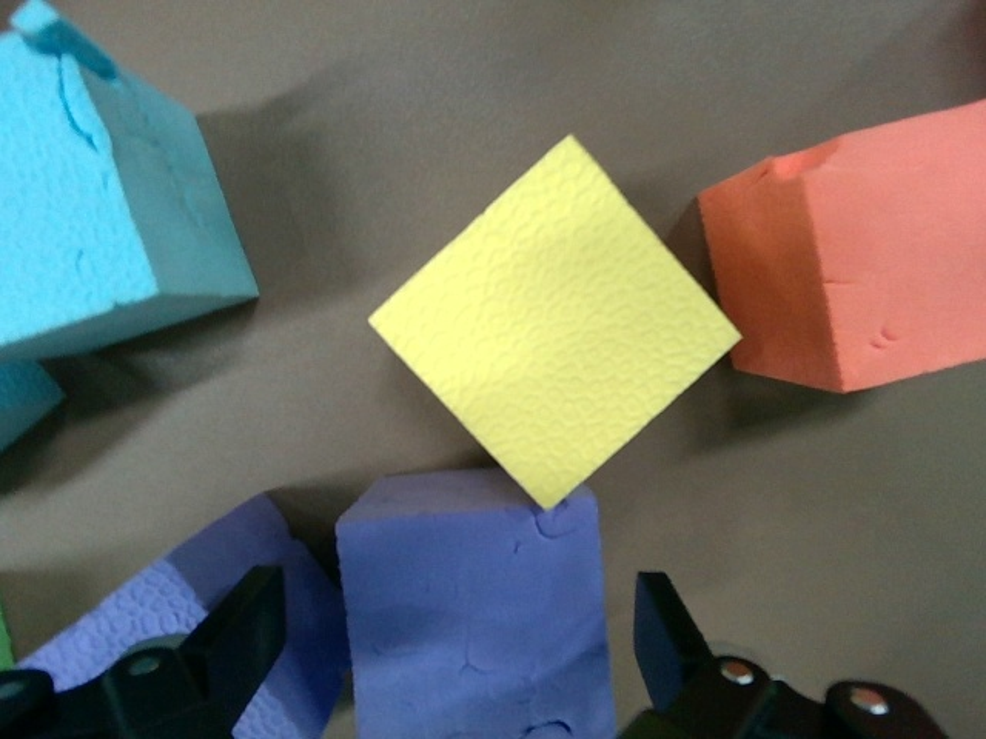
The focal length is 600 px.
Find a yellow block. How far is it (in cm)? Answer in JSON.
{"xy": [555, 317], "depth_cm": 12.9}
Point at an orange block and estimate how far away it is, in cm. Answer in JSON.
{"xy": [855, 248], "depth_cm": 13.5}
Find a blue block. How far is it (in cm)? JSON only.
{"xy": [93, 202], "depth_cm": 12.5}
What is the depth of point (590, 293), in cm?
12.9
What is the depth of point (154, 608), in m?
0.137
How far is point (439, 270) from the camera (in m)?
0.127
